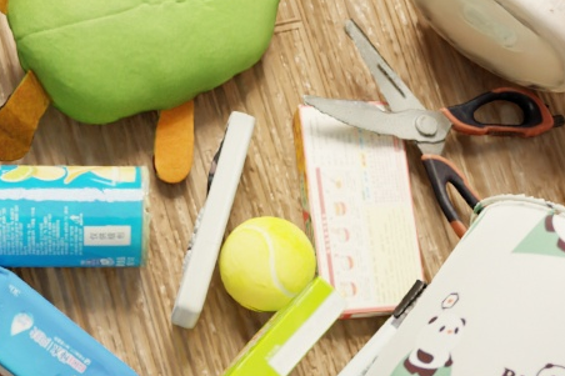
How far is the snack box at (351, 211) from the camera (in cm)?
82.2
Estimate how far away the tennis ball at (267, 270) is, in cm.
78.1
